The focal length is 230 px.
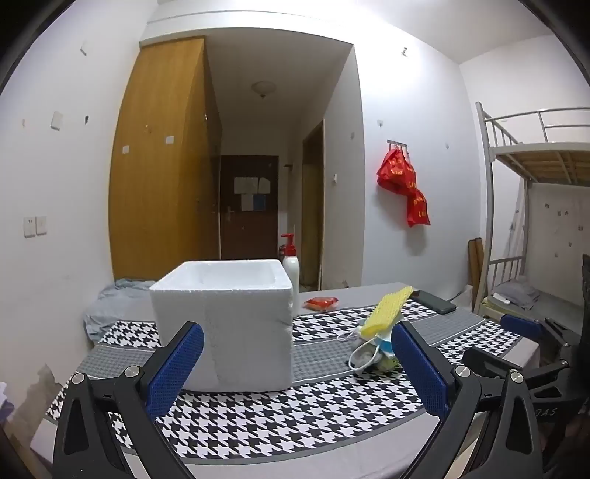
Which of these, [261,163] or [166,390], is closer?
[166,390]

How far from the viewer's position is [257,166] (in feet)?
12.49

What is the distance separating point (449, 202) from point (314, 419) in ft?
7.13

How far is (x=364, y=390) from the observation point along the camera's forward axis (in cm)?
28.2

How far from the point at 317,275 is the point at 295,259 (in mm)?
2598

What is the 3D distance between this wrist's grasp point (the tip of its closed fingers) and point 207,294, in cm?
15.1

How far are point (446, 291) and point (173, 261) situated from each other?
95.19 inches

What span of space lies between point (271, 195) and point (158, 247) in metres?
2.85

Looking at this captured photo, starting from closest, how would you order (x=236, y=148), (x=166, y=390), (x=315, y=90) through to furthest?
(x=166, y=390) < (x=315, y=90) < (x=236, y=148)

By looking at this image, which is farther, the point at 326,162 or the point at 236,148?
the point at 236,148

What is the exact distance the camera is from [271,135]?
147.31 inches

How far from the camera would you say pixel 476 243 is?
187.4 centimetres

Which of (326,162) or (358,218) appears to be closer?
(358,218)

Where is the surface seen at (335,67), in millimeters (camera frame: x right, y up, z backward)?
(388, 1921, -1684)

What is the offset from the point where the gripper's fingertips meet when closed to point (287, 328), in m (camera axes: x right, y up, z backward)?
(-0.011, -0.055, -0.141)

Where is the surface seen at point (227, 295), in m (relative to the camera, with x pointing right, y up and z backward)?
(-0.079, -0.045, -0.247)

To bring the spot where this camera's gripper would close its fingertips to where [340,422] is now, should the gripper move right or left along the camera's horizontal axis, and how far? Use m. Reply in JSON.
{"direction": "right", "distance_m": 0.055}

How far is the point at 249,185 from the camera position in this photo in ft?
12.59

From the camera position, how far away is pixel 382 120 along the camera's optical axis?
56.74 inches

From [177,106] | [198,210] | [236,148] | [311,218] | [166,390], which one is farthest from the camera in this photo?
[236,148]

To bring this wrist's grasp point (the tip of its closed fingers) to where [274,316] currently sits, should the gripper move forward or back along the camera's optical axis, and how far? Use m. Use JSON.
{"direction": "forward", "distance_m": 0.132}

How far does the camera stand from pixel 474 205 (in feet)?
6.05

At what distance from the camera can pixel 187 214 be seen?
1.61 m

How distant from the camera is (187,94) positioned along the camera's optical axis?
1.18m

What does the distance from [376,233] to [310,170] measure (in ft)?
5.57

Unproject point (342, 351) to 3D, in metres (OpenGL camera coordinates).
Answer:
(0.084, -0.177, -0.392)

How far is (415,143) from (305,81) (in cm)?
147.3
